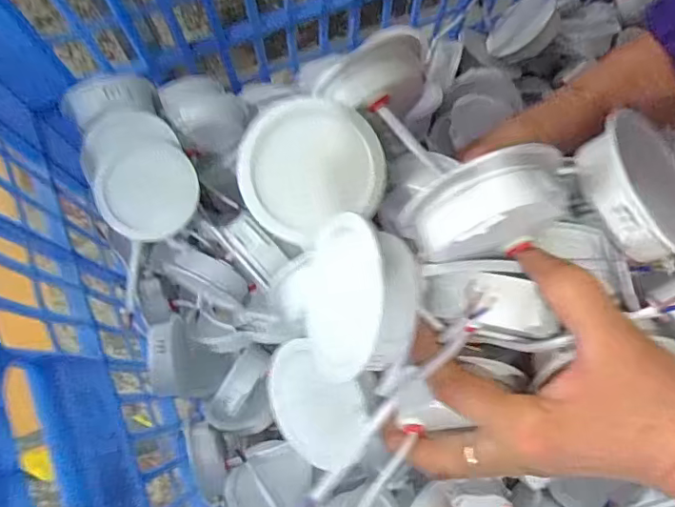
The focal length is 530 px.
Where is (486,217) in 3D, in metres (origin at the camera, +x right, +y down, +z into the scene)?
(0.057, -0.014, 0.205)

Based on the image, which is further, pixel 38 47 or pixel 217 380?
pixel 217 380

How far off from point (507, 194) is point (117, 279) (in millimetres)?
376

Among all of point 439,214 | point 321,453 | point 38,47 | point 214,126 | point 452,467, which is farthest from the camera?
point 214,126

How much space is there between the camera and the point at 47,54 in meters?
0.366

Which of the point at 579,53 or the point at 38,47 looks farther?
the point at 579,53

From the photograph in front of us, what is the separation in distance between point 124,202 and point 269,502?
0.259 meters

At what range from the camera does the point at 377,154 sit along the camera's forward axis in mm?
272

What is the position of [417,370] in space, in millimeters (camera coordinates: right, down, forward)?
(36, 53, 242)

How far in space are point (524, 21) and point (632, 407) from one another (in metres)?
0.416

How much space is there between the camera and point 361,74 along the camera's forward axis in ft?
0.907

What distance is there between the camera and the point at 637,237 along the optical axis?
22.5 centimetres

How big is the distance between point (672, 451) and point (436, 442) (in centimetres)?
10.0

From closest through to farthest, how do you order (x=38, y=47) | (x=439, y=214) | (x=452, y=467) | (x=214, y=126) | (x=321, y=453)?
(x=439, y=214) → (x=452, y=467) → (x=321, y=453) → (x=38, y=47) → (x=214, y=126)

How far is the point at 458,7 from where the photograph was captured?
0.507 m

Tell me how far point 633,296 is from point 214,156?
1.121ft

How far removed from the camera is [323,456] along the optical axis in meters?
0.293

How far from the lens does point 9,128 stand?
368mm

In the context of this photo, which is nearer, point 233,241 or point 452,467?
point 452,467

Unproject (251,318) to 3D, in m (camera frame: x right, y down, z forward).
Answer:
(-0.072, 0.054, 0.446)

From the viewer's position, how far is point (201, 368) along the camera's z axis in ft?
1.646

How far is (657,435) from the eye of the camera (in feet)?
0.690
